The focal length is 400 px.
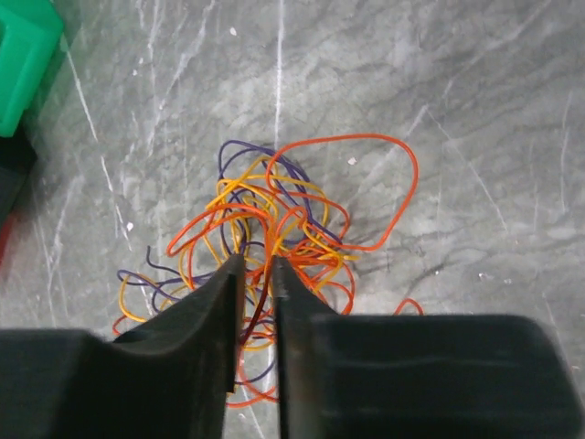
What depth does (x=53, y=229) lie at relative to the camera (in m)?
0.387

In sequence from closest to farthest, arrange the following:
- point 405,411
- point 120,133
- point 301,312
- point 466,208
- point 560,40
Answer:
point 405,411 < point 301,312 < point 560,40 < point 466,208 < point 120,133

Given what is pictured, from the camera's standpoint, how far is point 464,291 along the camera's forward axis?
7.96 inches

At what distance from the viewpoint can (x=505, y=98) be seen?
0.578 ft

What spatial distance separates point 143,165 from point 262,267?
13.0cm

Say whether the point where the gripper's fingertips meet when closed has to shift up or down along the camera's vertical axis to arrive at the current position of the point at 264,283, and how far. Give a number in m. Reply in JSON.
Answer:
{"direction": "down", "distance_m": 0.021}

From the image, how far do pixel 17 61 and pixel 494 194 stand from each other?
1.123 feet

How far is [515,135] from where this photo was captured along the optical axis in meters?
0.178

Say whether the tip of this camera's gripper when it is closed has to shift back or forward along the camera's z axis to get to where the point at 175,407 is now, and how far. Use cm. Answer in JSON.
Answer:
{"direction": "back", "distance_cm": 9.3}

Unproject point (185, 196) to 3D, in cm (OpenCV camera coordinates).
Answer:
(-7.8, -1.7, 28.5)

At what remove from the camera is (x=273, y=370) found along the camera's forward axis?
27.7cm

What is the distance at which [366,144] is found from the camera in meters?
0.211

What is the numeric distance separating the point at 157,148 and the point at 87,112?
0.087 metres

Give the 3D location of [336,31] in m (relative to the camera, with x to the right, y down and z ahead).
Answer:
(0.023, -0.098, 0.207)

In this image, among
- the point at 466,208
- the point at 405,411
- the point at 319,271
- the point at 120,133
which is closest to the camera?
the point at 405,411

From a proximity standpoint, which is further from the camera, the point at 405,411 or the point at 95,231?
the point at 95,231

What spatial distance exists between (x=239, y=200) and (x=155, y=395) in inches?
8.28

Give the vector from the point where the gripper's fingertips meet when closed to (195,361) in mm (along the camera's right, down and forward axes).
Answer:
(-2, 4, -88)

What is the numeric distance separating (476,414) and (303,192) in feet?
0.676

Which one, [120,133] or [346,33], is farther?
[120,133]

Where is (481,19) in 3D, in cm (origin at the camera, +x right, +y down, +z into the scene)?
(8.2, -8.7, 17.5)

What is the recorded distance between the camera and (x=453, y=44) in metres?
0.182

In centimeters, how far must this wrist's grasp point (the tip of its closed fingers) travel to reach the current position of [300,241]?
9.1

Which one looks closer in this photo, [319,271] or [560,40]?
[560,40]

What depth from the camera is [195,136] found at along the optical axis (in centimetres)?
26.9

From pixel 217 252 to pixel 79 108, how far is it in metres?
0.179

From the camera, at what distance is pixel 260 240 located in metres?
0.255
